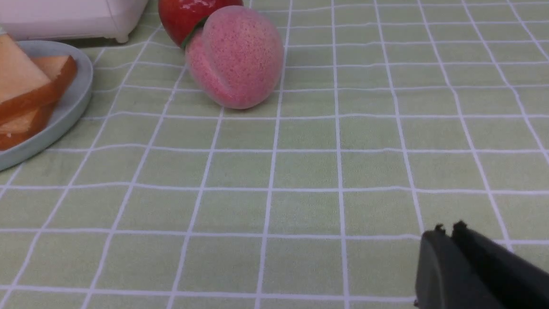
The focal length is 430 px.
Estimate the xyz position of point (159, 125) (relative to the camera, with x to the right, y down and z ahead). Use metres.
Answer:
(-0.092, -0.023, 0.348)

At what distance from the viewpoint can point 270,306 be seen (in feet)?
0.750

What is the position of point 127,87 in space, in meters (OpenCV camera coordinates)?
(-0.133, -0.061, 0.392)

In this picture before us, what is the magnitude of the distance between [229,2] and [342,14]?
0.461ft

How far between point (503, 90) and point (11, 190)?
1.250 ft

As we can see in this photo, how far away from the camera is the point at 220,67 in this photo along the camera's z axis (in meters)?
0.321

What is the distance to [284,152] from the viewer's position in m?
0.316

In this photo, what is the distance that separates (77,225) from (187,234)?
7.4 cm

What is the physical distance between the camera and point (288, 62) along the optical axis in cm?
40.9

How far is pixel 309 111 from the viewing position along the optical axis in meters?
0.350

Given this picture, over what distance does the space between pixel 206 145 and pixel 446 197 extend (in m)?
0.173

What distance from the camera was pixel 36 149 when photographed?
33.0 cm

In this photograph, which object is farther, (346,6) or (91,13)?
(346,6)

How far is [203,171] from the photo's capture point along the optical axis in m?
0.307

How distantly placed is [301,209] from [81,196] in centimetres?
15.2

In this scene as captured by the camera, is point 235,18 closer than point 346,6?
Yes

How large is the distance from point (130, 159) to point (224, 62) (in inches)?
3.94

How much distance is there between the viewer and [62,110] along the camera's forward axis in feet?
1.187

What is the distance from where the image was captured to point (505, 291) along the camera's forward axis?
0.277 ft

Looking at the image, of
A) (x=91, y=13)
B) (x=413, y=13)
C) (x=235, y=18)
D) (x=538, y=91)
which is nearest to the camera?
(x=235, y=18)

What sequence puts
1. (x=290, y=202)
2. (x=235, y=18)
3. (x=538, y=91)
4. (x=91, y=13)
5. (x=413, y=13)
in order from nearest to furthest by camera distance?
1. (x=290, y=202)
2. (x=235, y=18)
3. (x=538, y=91)
4. (x=91, y=13)
5. (x=413, y=13)

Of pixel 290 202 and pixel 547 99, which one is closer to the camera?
pixel 290 202

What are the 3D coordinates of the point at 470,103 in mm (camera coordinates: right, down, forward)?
(154, -40, 339)
